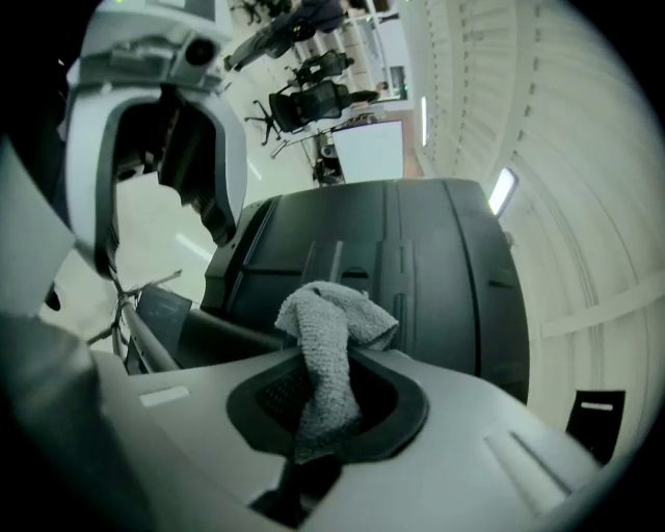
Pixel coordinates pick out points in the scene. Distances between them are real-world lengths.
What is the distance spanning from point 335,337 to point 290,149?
9.917ft

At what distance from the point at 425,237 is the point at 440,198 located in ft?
0.396

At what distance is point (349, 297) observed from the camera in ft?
0.347

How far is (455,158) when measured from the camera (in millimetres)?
2173

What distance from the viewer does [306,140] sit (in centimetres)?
264.4

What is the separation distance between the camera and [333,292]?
0.106 m

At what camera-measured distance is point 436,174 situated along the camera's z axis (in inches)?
120.11

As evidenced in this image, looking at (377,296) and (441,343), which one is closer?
(377,296)

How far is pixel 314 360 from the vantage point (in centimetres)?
7.5

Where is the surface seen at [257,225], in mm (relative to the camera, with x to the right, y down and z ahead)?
(-212, -108, 399)

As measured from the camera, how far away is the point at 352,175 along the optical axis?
220.9cm

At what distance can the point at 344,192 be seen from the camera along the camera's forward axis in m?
0.372

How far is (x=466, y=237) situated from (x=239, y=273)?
18.88 inches

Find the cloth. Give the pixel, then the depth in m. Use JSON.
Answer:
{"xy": [326, 353], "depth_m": 0.076}

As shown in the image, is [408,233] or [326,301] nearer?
[326,301]

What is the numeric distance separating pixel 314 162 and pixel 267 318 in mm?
3700

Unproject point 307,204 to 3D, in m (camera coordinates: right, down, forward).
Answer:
(-0.072, -0.162, 0.396)
